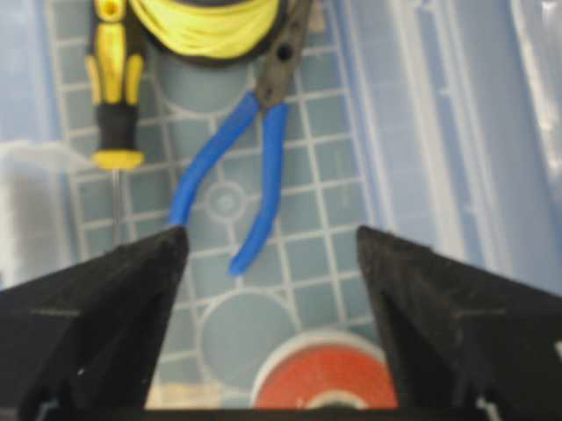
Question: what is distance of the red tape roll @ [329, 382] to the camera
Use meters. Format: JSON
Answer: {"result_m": 0.284}

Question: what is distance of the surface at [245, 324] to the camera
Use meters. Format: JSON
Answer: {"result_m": 0.308}

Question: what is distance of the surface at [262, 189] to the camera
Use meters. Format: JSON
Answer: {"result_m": 0.313}

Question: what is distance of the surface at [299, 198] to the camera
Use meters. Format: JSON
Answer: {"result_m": 0.312}

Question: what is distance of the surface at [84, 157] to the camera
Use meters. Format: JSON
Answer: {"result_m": 0.297}

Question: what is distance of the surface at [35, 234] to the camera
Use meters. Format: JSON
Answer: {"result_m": 0.311}

